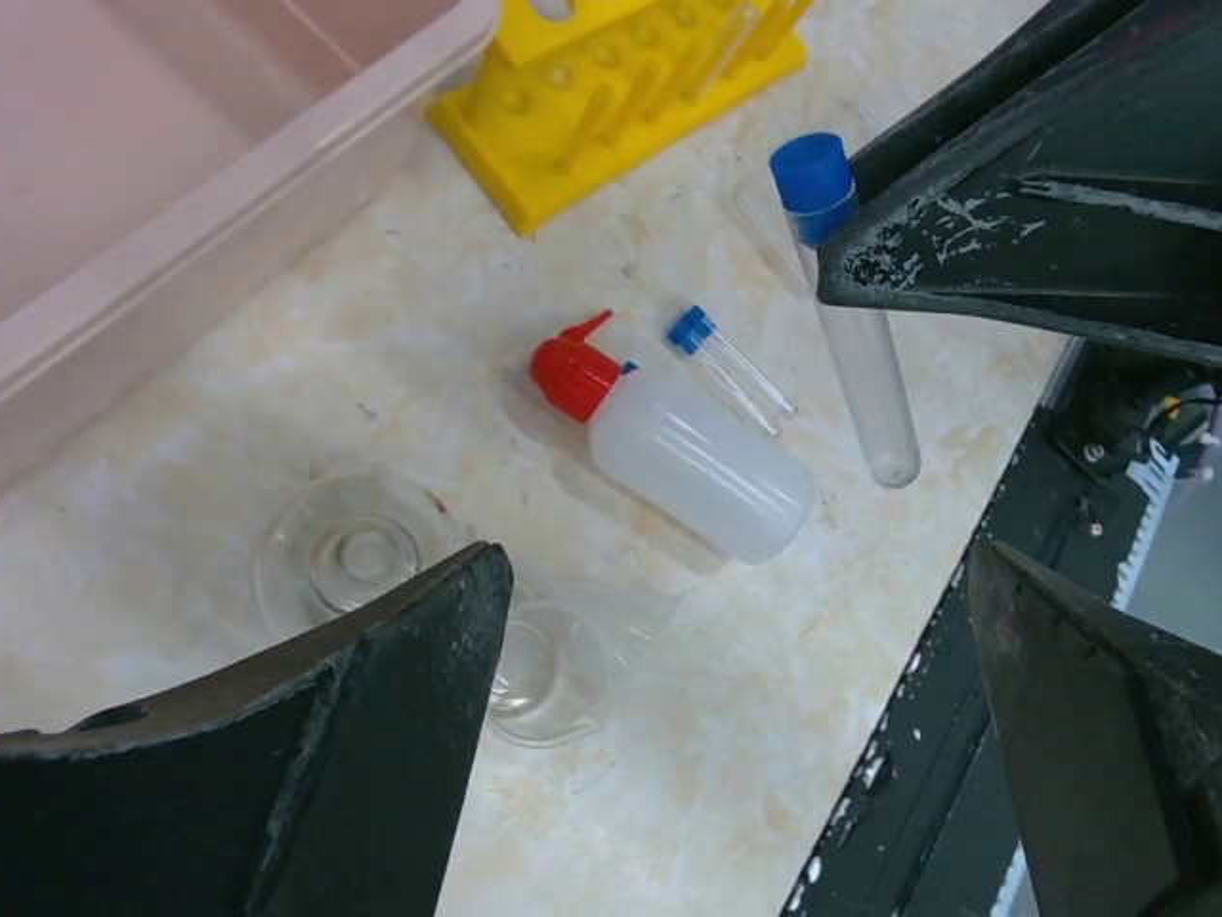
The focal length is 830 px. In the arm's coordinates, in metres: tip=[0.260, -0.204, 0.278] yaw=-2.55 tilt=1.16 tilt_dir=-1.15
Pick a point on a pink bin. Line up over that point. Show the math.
Pink bin: at (157, 138)
Spot straight below the gripper: (526, 634)
Offset right in the image ~ -0.176 m
Offset up in the image ~ 0.208 m
Image right, in the arm's axes = (cos(yaw), sin(yaw)) = (cos(-2.55), sin(-2.55)) = (-0.830, -0.558)
Image up, in the arm's axes = (-sin(yaw), cos(yaw)) = (0.558, -0.830)
Move = offset right * image right + offset up * image up = -0.176 * (-0.830, -0.558) + 0.208 * (0.558, -0.830) = (0.262, -0.074) m
Target = tip + move = (0.260, -0.204) + (0.262, -0.074) = (0.522, -0.278) m
Length of the move = sqrt(0.262**2 + (-0.074)**2) = 0.272 m
Lined up already (within 0.02 m)? 0.272 >= 0.02, so no
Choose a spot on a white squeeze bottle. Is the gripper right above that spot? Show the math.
White squeeze bottle: at (678, 449)
Spot straight below the gripper: (526, 634)
Offset right in the image ~ 0.059 m
Offset up in the image ~ 0.084 m
Image right, in the arm's axes = (cos(yaw), sin(yaw)) = (cos(-2.55), sin(-2.55)) = (-0.830, -0.558)
Image up, in the arm's axes = (-sin(yaw), cos(yaw)) = (0.558, -0.830)
Move = offset right * image right + offset up * image up = 0.059 * (-0.830, -0.558) + 0.084 * (0.558, -0.830) = (-0.002, -0.103) m
Target = tip + move = (0.260, -0.204) + (-0.002, -0.103) = (0.258, -0.307) m
Length of the move = sqrt((-0.002)**2 + (-0.103)**2) = 0.103 m
Lined up (within 0.02 m)? 0.103 >= 0.02, so no
